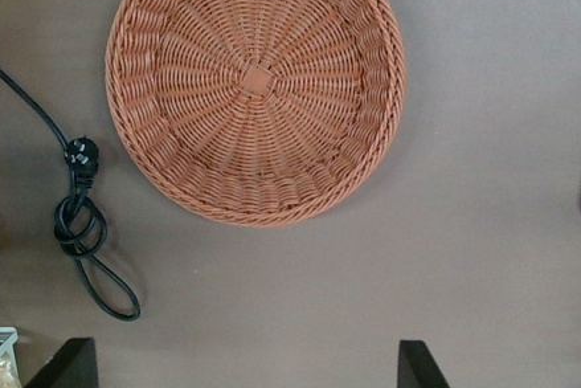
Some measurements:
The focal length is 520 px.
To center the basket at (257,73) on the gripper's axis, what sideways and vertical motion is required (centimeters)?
left by 1.9, up by 10.3
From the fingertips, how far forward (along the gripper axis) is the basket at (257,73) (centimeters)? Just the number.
39.2
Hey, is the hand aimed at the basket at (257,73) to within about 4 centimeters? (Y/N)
N.
